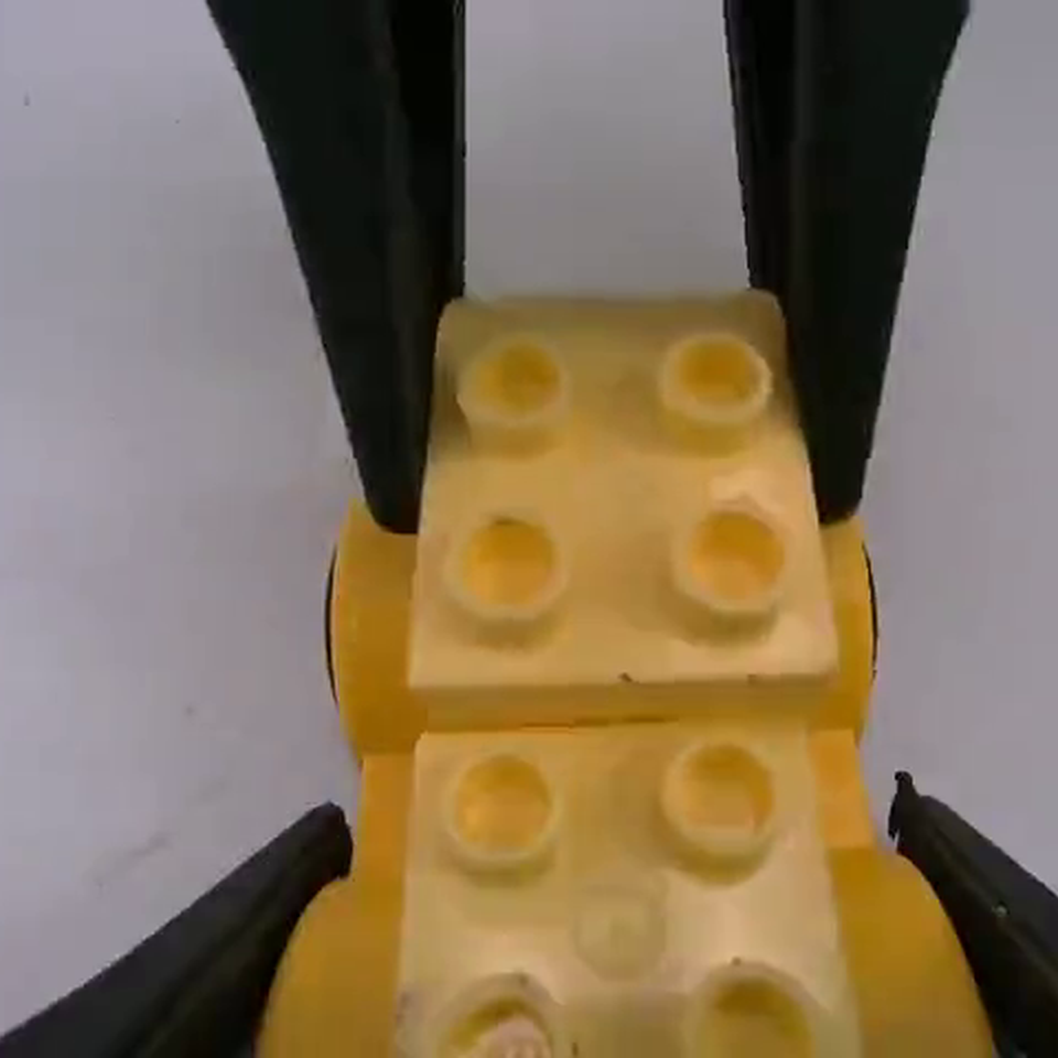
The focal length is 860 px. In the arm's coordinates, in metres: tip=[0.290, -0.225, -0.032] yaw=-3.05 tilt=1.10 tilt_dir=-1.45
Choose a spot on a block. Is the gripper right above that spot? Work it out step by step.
Block: at (620, 893)
Spot straight below the gripper: (627, 849)
Error right in the picture ≈ 0.002 m
Error up in the picture ≈ -0.012 m
Picture right, in the arm's axes = (cos(yaw), sin(yaw)) = (cos(-3.05), sin(-3.05)) = (-0.996, -0.091)
Picture up, in the arm's axes = (-sin(yaw), cos(yaw)) = (0.091, -0.996)
Move = error right × picture right + error up × picture up = 0.002 × (-0.996, -0.091) + (-0.012) × (0.091, -0.996) = (-0.003, 0.012) m
New position = tip + move = (0.290, -0.225) + (-0.003, 0.012) = (0.287, -0.213) m
Length of the move = √((-0.003)² + 0.012²) = 0.012 m
Lined up (within 0.02 m)? 0.012 < 0.02, so yes
